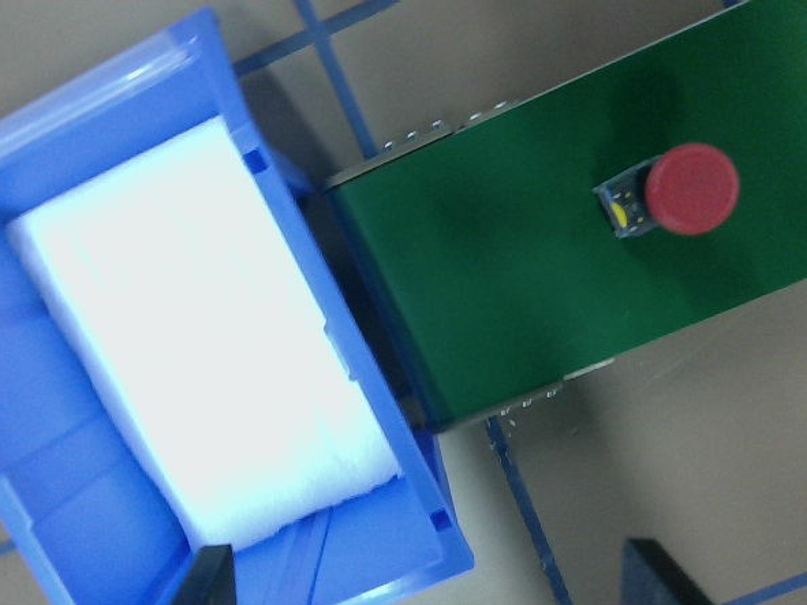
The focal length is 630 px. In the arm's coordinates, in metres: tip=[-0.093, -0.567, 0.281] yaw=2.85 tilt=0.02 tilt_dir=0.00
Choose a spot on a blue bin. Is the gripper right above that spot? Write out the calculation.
Blue bin: pixel (94, 531)
Spot straight below the gripper: (407, 417)
Offset right in the picture ≈ -0.174 m
Offset up in the picture ≈ -0.074 m
Picture right, in the arm's axes = (cos(yaw), sin(yaw)) = (cos(2.85), sin(2.85)) = (-0.958, 0.287)
Picture up, in the arm's axes = (-sin(yaw), cos(yaw)) = (-0.287, -0.958)
Move = offset right * picture right + offset up * picture up = -0.174 * (-0.958, 0.287) + (-0.074) * (-0.287, -0.958) = (0.188, 0.021) m
Goal = tip + move = (-0.093, -0.567) + (0.188, 0.021) = (0.095, -0.546) m
Length of the move = sqrt(0.188^2 + 0.021^2) = 0.189 m
Lined up (within 0.02 m)? 0.189 >= 0.02, so no
